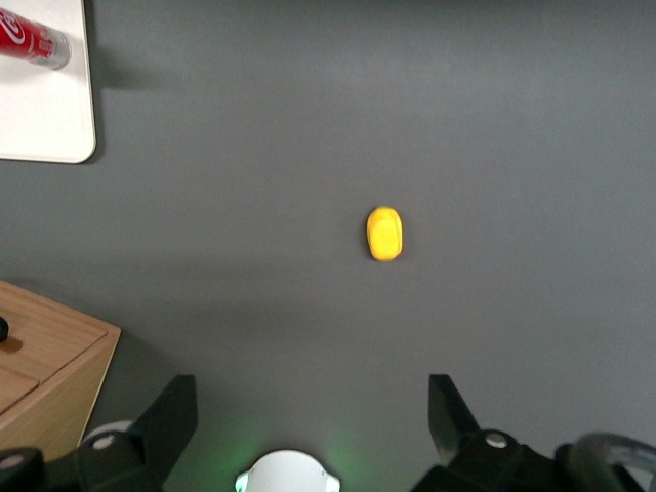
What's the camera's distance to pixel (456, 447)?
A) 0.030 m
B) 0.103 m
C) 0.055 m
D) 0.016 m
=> B
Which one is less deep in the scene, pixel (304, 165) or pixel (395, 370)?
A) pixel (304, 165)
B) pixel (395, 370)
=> A
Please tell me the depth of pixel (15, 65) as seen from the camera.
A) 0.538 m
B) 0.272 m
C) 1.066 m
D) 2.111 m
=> A
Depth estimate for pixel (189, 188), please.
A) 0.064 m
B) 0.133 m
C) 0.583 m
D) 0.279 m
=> C
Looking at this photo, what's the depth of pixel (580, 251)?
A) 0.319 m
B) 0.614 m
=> B
